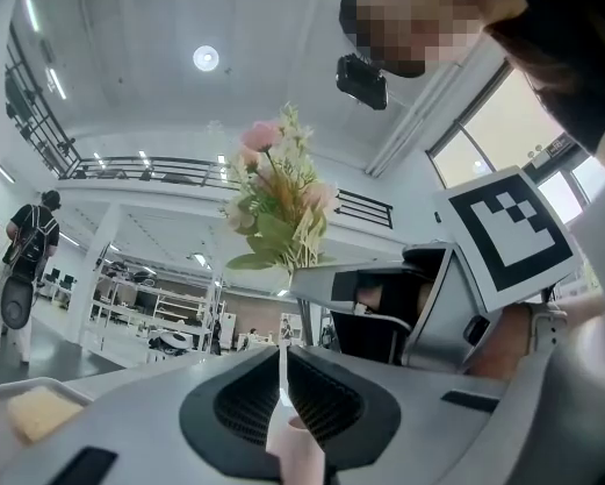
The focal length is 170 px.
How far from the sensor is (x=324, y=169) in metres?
4.034

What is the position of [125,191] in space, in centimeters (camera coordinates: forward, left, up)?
(208.3, 290.7, 95.8)

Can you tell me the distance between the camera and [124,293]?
531.1cm

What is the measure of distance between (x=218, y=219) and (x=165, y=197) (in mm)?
982

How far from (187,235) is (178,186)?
4.468 feet

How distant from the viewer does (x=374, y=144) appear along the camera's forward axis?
14.615 ft

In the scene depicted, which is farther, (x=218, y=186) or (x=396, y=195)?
(x=396, y=195)

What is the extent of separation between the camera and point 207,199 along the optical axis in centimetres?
241.8

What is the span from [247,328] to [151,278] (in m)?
4.876

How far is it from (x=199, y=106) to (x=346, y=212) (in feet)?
14.459

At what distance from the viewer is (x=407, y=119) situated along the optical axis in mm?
3005

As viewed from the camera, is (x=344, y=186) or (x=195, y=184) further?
(x=344, y=186)

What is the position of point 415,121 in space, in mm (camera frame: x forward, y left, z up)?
(2961, -2298, 2461)

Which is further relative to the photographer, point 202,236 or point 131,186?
point 202,236

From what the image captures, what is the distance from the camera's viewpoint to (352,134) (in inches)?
168.81

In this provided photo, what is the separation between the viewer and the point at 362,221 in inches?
119.51

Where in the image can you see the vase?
[301,470]

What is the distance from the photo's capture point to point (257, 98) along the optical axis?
3.646m
